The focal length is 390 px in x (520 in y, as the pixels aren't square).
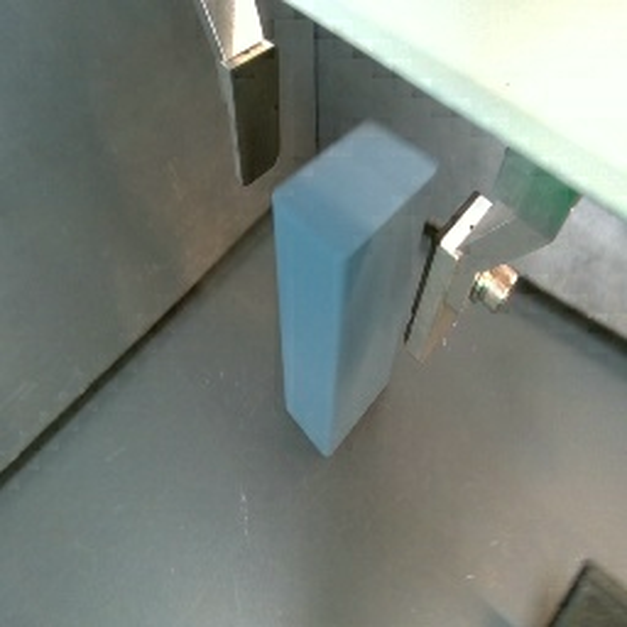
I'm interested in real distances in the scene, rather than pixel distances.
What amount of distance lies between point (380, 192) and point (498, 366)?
13.1 cm

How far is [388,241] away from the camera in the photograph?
0.124 m

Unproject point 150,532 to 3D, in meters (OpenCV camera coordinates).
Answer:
(-0.069, 0.072, 0.168)

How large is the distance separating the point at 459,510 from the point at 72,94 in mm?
243

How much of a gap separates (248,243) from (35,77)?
0.423 feet

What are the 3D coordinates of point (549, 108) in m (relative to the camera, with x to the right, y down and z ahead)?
(0.039, -0.025, 0.061)

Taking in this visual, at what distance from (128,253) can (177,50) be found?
0.320 feet

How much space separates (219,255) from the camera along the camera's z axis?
240 millimetres

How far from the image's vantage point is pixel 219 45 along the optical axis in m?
0.118

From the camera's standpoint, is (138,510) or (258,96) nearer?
(258,96)

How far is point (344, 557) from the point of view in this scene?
164 mm

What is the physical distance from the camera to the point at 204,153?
0.773 feet

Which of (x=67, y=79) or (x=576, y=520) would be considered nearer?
(x=576, y=520)

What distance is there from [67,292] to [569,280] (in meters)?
0.273

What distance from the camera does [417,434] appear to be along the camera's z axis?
0.191m

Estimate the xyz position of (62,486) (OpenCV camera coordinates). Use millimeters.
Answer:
(-114, 60, 178)

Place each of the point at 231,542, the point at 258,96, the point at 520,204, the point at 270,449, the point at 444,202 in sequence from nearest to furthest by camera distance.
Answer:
the point at 520,204, the point at 258,96, the point at 231,542, the point at 270,449, the point at 444,202

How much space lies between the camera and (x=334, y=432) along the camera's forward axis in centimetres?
17.2

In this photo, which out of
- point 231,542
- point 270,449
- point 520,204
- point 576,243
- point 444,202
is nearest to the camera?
point 520,204

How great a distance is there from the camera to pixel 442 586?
0.519 feet

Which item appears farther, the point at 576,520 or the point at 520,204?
the point at 576,520

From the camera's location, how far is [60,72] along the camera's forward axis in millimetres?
191

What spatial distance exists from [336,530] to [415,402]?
65mm
